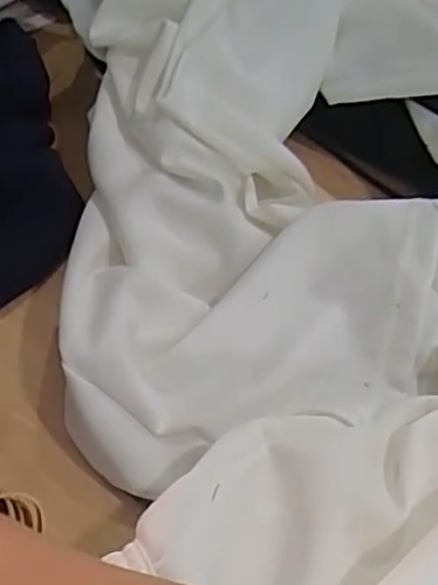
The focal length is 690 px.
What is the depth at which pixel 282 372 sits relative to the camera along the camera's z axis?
417mm

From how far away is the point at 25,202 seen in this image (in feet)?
1.546

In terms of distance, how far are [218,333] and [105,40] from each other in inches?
9.22

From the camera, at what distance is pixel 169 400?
40.1 cm

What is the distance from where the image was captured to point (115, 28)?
0.502 meters

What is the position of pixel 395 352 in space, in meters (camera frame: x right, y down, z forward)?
(0.108, 0.037, 0.423)

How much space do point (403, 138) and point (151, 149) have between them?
19.2cm

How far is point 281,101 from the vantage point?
0.495 m

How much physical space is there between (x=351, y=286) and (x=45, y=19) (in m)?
0.427

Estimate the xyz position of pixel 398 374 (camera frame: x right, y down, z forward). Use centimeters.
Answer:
(11.0, 5.1, 42.4)

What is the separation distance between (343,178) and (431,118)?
9.1 cm

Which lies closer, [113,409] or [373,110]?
[113,409]

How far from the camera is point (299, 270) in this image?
1.439 feet

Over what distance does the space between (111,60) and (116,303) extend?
0.202m

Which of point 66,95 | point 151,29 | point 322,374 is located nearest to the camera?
point 322,374

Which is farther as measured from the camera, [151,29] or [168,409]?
[151,29]

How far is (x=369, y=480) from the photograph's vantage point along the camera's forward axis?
0.342 m

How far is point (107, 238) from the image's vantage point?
44.3 cm

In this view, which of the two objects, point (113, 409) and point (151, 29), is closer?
point (113, 409)

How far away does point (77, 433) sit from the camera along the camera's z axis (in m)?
0.388

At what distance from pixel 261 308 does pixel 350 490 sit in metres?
0.134

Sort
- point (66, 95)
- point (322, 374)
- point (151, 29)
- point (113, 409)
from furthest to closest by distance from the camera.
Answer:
point (66, 95) > point (151, 29) > point (322, 374) > point (113, 409)

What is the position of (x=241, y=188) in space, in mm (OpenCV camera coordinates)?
(16, -72, 496)
